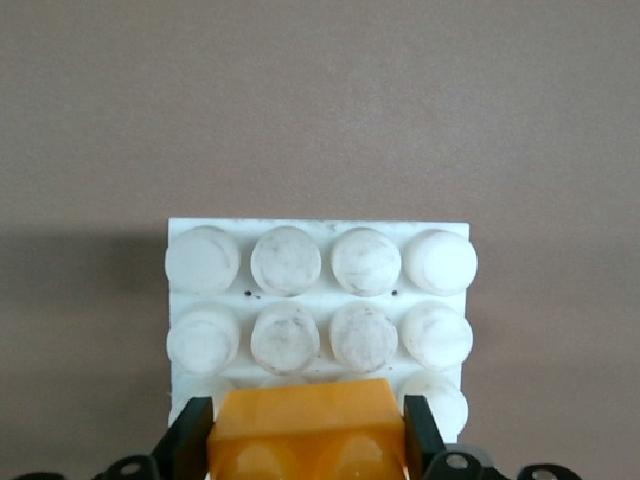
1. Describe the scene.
A gripper with black fingers holds a shiny orange block at the bottom of the view. Beyond it is a white board with rows of round, scuffed white knobs. The background is a plain brownish surface with a soft shadow on the left.
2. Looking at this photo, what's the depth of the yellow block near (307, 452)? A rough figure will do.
Approximately 14 cm
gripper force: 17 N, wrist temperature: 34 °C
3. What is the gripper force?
The gripper force is 17 N.
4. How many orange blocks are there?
Just one
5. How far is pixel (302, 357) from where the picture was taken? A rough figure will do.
Approximately 18 cm
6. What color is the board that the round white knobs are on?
White
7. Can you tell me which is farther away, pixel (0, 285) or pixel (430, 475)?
Pixel (0, 285)
